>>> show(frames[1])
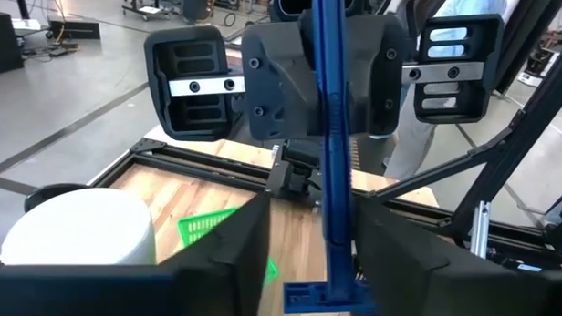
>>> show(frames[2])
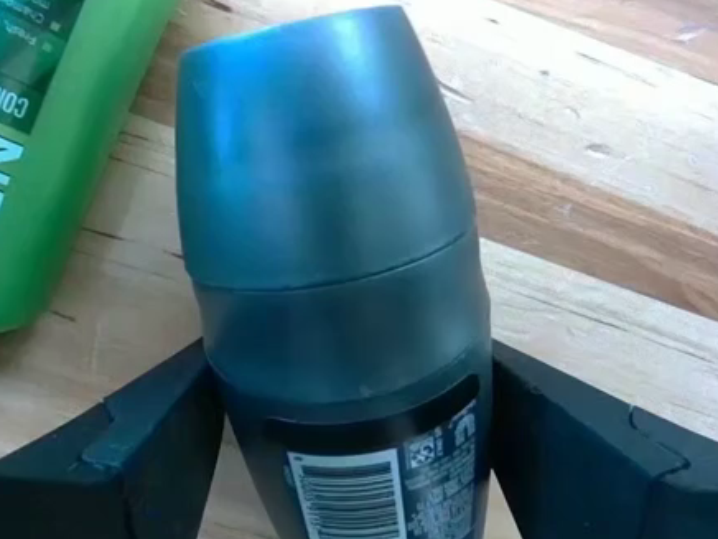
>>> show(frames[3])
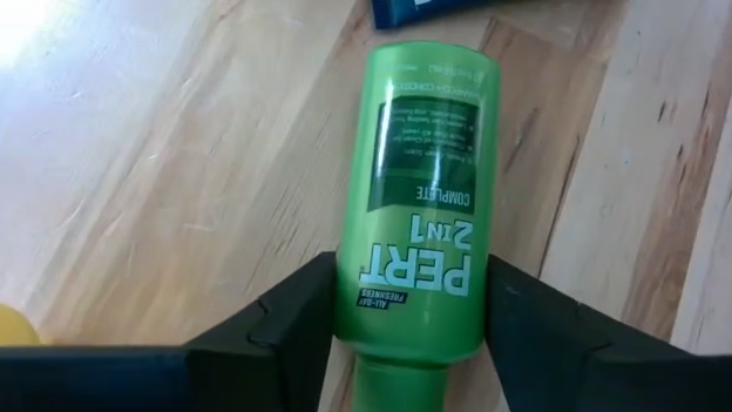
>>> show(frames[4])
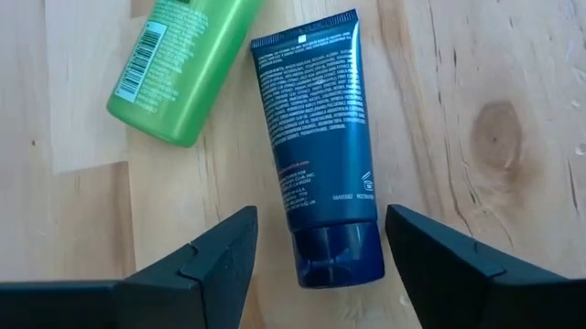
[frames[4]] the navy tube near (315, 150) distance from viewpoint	0.1 metres
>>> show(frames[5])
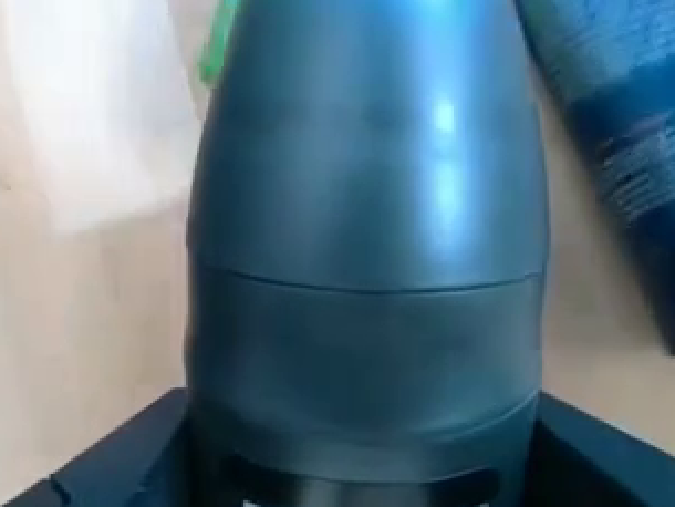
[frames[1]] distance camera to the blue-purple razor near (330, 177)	0.1 metres
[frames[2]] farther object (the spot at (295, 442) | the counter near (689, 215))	the counter near (689, 215)
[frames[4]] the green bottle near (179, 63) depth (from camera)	0.1 metres
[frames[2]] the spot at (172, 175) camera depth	0.1 metres
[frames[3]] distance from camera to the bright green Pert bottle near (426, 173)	0.1 metres
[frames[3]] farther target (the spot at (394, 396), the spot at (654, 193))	the spot at (654, 193)
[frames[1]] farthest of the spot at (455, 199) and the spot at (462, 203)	the spot at (455, 199)
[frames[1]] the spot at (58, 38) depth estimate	3.8 metres
